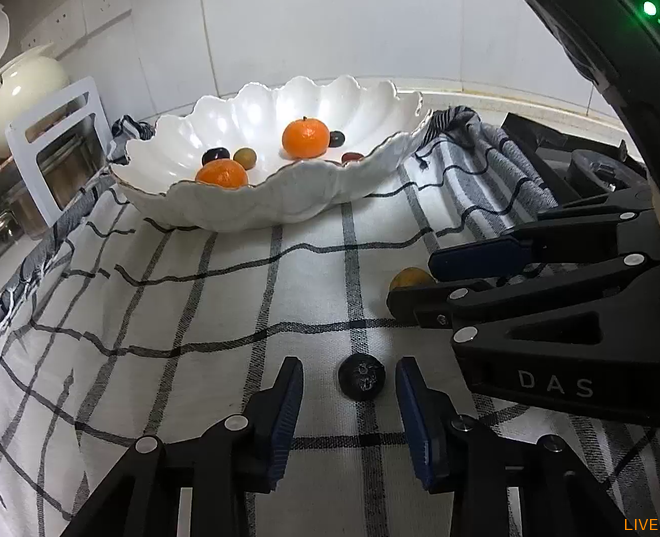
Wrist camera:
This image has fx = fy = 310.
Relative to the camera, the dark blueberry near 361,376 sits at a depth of 130 mm.
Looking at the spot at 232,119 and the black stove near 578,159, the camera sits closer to the black stove near 578,159.
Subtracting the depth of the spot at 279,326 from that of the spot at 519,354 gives -107 mm.
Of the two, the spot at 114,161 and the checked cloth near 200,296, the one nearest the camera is the checked cloth near 200,296.
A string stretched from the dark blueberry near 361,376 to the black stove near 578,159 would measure 262 mm.
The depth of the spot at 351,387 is 130 mm.
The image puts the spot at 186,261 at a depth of 214 mm.
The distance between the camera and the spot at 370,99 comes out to 309 mm.
